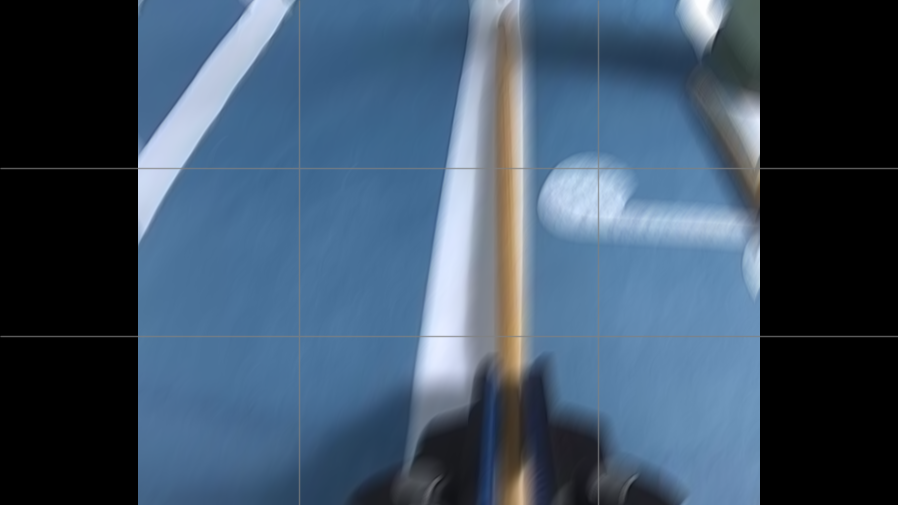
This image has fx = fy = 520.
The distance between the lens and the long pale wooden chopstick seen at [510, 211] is 6.6 inches.
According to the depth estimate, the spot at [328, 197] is 6.9 inches from the camera.
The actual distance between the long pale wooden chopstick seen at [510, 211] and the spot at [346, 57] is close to 4.9 inches.
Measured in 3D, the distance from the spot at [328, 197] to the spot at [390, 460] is 3.7 inches.
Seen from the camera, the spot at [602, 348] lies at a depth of 5.5 inches.
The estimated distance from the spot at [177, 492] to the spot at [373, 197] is 4.5 inches.
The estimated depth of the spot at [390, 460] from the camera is 4.8 inches.
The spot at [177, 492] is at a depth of 4.4 inches.
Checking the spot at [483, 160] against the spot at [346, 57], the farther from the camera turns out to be the spot at [346, 57].
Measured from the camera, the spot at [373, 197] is 6.9 inches away.
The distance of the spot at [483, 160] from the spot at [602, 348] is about 3.3 inches.
